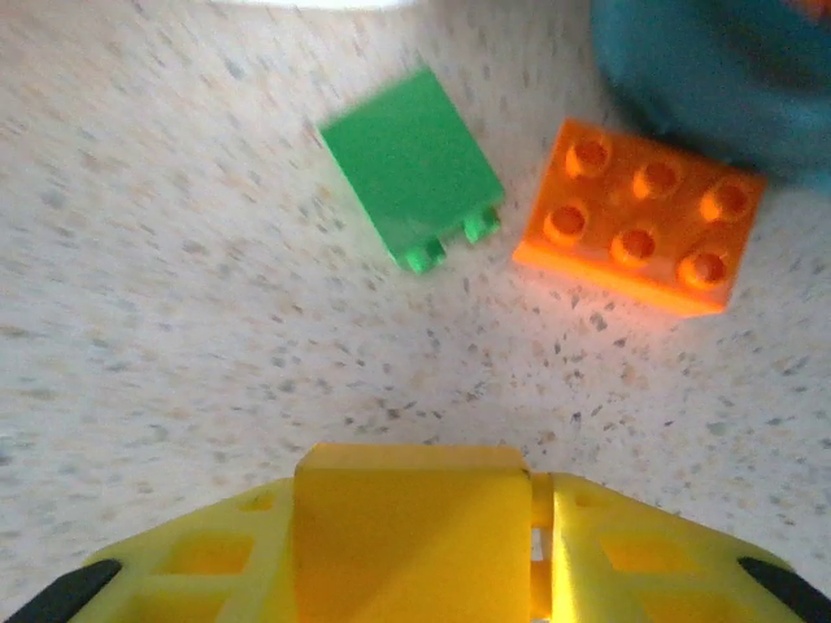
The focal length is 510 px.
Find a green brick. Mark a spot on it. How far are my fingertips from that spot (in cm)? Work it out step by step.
Where the fingertips would meet: at (424, 505), depth ≈ 9.3 cm
Green brick: at (413, 169), depth ≈ 12.2 cm
Ahead = object depth − fingertip depth = 12.2 − 9.3 = 2.9 cm
Right of the fingertips ≈ -0.2 cm
Down from the fingertips ≈ -7.0 cm
Distance = √(ahead² + right² + down²) = √(2.9² + (-0.2)² + (-7.0)²) = 7.6 cm
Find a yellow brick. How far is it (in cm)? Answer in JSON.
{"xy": [410, 499], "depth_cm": 8.0}
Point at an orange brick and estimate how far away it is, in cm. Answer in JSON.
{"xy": [638, 218], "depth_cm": 11.3}
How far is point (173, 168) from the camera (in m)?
0.141
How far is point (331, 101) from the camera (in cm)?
14.0
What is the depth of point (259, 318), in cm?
13.7
